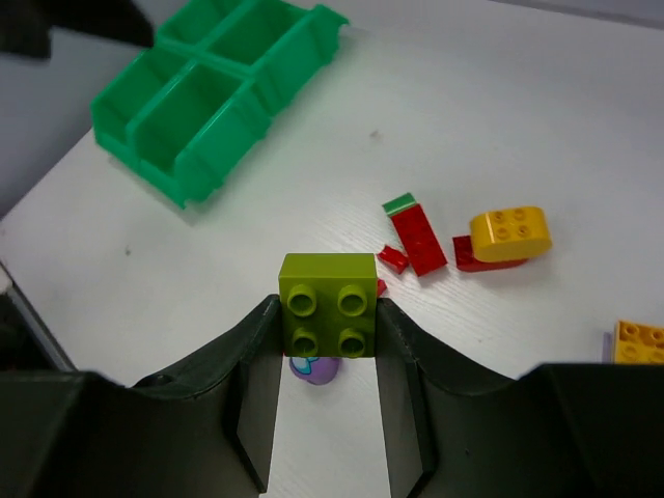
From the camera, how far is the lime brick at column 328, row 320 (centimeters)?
Roughly 13.1 centimeters from the viewpoint.
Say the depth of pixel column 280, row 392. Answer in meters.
Estimated at 0.392 meters.
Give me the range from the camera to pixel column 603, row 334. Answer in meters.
About 0.332 meters from the camera.
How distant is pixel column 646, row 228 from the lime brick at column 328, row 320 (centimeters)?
Best guess: 36.4 centimeters.
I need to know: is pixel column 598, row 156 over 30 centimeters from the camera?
yes
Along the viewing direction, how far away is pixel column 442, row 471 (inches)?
It's roughly 2.4 inches from the lens.
